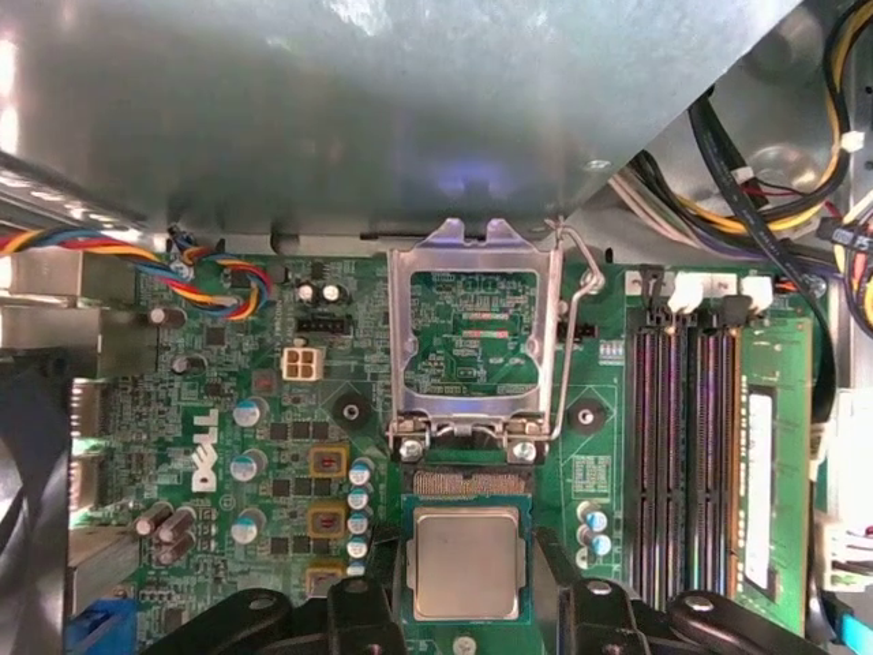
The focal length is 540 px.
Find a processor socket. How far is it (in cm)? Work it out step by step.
Position in the image: (465, 553)
Edges: (466, 506), (466, 620)
Apparent size = 620 − 506 = 114 px
Actual size ≈ 3.4 cm
Depth = focal length × actual size / apparent size = 540 × 3.4 / 114 = 16.1 cm
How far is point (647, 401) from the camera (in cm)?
17.1
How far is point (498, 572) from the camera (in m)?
0.155
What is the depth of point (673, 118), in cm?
8.5
